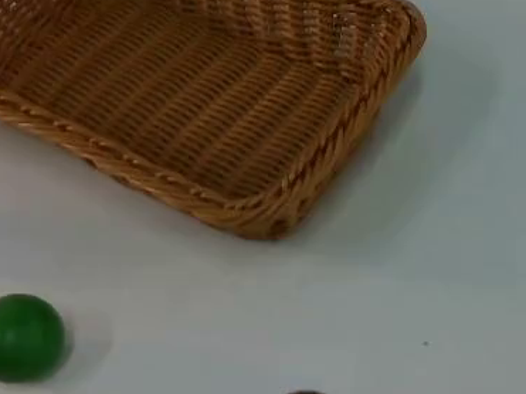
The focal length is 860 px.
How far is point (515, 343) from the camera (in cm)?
44.8
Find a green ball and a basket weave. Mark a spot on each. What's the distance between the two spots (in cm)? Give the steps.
Green ball: pixel (19, 339), depth ~ 42.6 cm
Basket weave: pixel (214, 72), depth ~ 57.4 cm
Offset across the image ~ 17.1 cm
Depth offset = 57.4 - 42.6 = 14.8 cm
Distance = sqrt(offset across the image**2 + depth offset**2) = sqrt(17.1**2 + 14.8**2) = 22.6 cm
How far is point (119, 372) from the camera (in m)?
0.445
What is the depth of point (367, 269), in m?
0.482
